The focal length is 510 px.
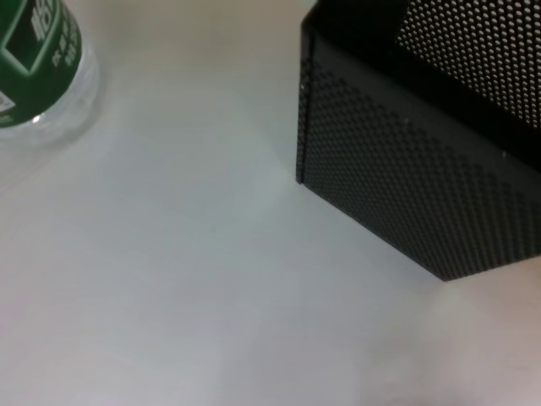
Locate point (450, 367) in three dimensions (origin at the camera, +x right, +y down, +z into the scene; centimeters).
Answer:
(6.4, 6.0, 19.0)

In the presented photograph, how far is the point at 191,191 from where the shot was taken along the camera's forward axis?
0.686 ft

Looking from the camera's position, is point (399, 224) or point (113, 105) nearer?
point (399, 224)

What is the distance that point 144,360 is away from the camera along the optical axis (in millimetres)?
193

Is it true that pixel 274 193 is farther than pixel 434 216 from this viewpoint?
Yes

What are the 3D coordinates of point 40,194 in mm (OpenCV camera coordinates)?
(-96, -4, 210)

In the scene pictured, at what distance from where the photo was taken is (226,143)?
0.214m

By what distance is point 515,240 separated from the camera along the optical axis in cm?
12.6

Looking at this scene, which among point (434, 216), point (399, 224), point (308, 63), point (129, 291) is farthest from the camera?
point (129, 291)

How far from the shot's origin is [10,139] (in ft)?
0.679

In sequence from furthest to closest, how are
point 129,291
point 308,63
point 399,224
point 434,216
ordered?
point 129,291 > point 399,224 > point 434,216 > point 308,63

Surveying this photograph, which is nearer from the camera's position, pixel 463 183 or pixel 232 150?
pixel 463 183

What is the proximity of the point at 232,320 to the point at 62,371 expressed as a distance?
66mm

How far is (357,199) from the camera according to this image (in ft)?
0.581

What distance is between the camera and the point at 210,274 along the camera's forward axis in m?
0.201

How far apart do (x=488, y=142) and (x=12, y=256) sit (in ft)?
0.600

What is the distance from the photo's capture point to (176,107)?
218mm

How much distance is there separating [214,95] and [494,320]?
0.471ft

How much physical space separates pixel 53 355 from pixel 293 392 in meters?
0.091

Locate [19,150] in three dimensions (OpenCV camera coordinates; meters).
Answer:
(-0.107, -0.022, 0.216)

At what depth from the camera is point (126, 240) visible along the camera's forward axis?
205mm
